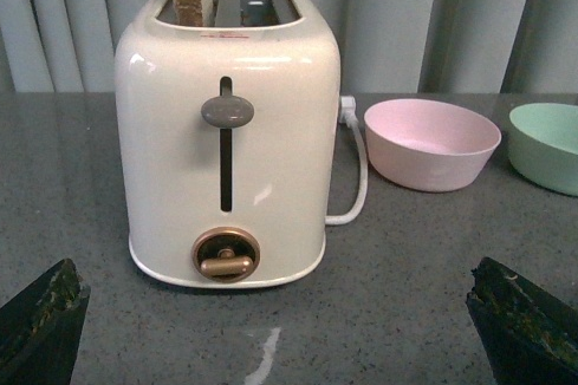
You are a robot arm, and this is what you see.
The toaster at 228,103: nearer than 200 mm to the end effector's fingertips? True or false? Answer: true
